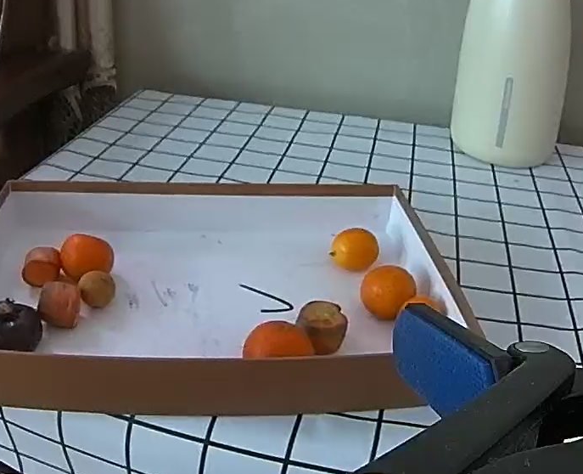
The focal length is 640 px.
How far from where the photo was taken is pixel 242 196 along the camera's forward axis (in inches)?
20.72

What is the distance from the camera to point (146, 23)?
0.86m

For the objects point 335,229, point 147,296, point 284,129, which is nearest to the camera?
point 147,296

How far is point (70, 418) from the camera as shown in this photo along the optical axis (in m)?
0.36

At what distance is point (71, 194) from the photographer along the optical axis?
1.658ft

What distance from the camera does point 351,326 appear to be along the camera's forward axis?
0.45 meters

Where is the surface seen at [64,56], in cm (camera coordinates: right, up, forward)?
(-29.9, 23.7, 77.8)

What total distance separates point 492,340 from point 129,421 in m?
0.26

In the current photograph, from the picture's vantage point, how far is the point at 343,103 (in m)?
0.86

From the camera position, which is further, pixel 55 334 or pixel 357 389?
pixel 55 334

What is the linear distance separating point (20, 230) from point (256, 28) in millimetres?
473

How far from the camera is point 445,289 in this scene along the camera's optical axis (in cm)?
43.0

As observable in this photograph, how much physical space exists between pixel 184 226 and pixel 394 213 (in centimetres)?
17.7

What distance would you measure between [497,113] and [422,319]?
60.0 centimetres

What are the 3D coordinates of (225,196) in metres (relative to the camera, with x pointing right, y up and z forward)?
(-0.055, 0.033, 0.524)

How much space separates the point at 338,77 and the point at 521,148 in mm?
277

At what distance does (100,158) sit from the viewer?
0.66m

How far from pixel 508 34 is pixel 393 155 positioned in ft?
0.63

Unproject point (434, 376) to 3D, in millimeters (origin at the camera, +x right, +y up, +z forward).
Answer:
(30, -29, 128)

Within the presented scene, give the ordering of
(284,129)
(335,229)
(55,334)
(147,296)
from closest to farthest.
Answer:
(55,334) → (147,296) → (335,229) → (284,129)

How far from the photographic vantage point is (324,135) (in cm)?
76.2

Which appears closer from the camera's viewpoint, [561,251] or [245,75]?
[561,251]

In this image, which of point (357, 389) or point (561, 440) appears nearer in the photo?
point (561, 440)
